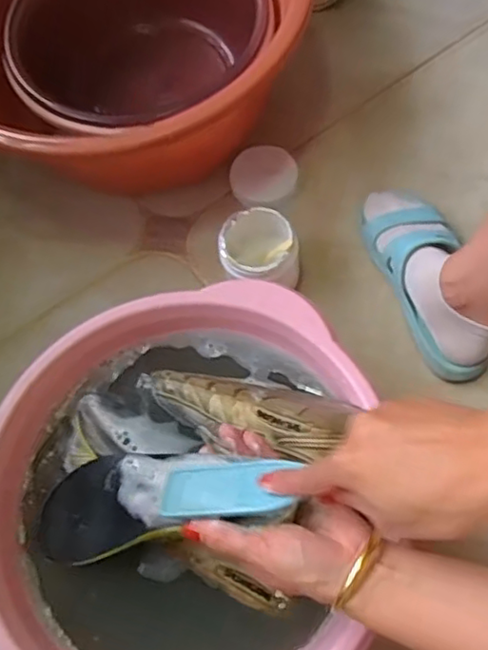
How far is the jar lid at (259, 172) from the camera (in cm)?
79.2
